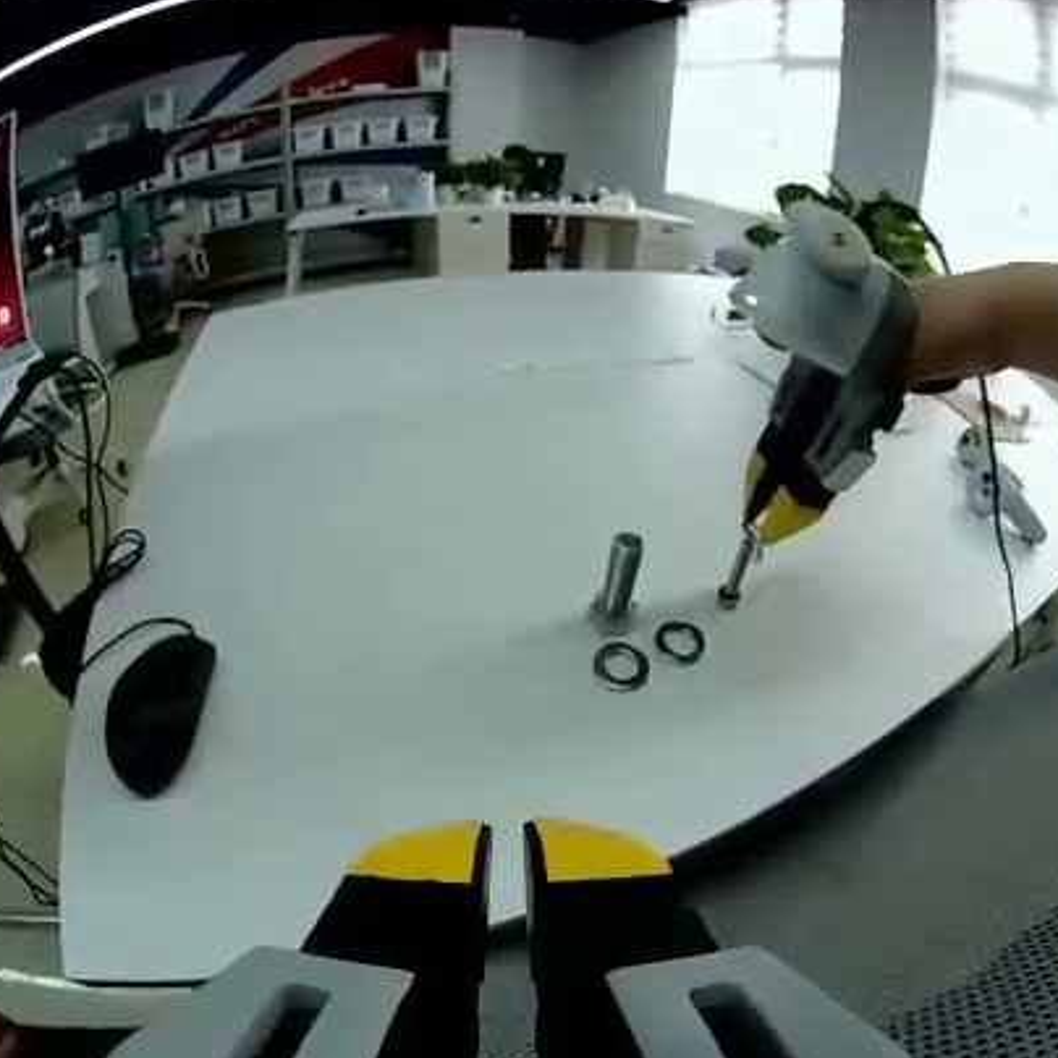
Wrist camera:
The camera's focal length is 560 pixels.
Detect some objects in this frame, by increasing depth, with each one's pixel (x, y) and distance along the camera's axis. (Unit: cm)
- black computer mouse: [155, 703], 27.5 cm
- green potted plant: [894, 229], 68.3 cm
- white desk: [451, 239], 253.7 cm
- white storage bin: [422, 129], 364.4 cm
- white storage bin: [260, 202], 369.9 cm

